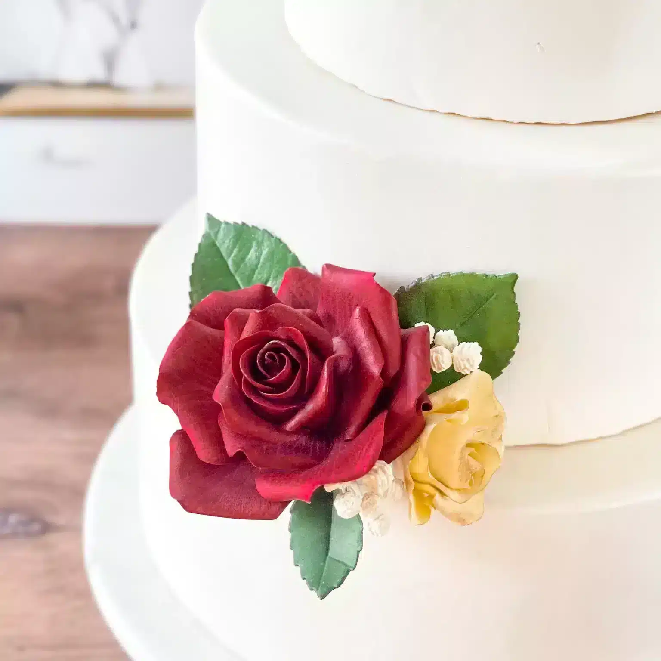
- Need the yellow sugar rose located at (455, 451)'s length.
- 5.2 cm
- How wide is the sugar flower arrangement, so I know how far to open the claw?
- 11.3 cm
- Not the length, the width: how wide is the green sugar leaf located at (466, 315)?
- 4.3 cm
- Any idea how wide the red sugar rose located at (290, 392) is?
- 9.2 cm
- In this picture, how far from the camera is the red sugar rose located at (290, 392)?
- 40.6 cm
